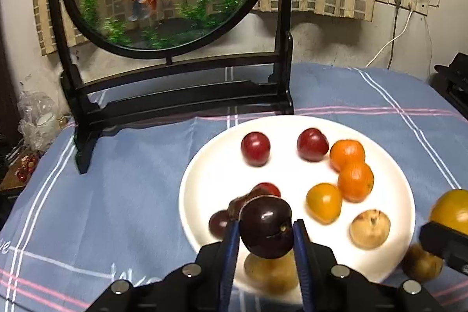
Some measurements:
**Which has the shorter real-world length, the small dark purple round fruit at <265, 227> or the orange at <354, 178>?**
the small dark purple round fruit

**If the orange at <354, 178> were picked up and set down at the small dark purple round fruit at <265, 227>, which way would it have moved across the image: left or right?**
left

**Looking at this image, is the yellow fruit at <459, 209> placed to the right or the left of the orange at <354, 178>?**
right

